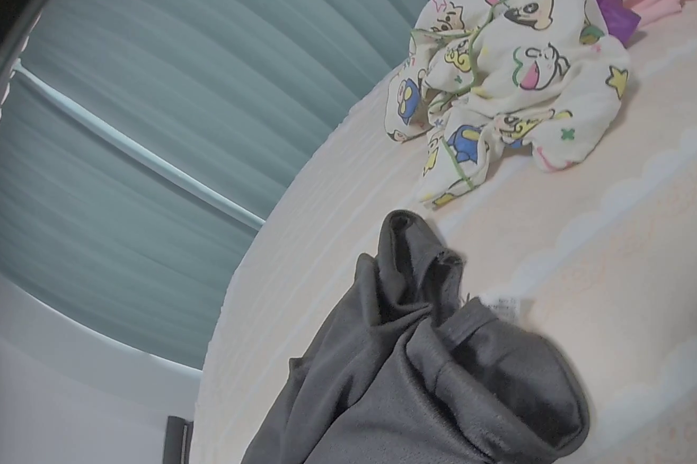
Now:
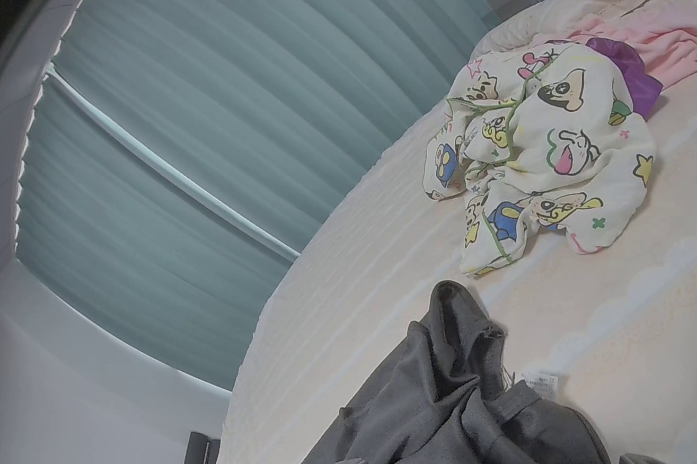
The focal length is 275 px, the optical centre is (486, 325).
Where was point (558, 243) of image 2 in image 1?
[524, 164]
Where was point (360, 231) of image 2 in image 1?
[323, 185]
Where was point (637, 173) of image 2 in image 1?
[610, 83]
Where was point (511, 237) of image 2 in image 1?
[472, 159]
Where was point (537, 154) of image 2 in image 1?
[502, 75]
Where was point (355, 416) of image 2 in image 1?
[305, 366]
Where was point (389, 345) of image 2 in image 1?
[343, 289]
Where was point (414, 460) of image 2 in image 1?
[360, 405]
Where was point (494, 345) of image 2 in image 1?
[451, 274]
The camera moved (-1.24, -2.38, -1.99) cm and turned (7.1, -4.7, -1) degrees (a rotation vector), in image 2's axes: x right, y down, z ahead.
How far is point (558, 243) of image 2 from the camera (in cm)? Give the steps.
Match in image 1: (524, 164)
Lens distortion: too large to triangulate
Estimated depth: about 19.1 cm
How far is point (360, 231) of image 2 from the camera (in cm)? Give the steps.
Match in image 1: (323, 185)
Lens distortion: too large to triangulate
Estimated depth: about 55.3 cm
